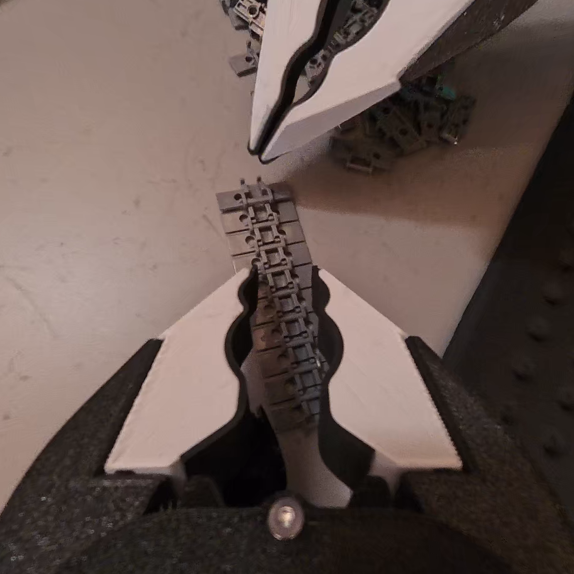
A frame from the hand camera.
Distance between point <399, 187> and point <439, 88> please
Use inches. Looks like 2.9 inches.
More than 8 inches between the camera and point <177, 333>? No.
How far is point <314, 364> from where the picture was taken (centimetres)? It's about 15.5 centimetres away.
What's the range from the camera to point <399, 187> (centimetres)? 19.2 centimetres from the camera.
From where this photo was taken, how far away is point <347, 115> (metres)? Approximately 0.136 metres.
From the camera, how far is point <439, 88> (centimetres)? 20.9 centimetres from the camera.
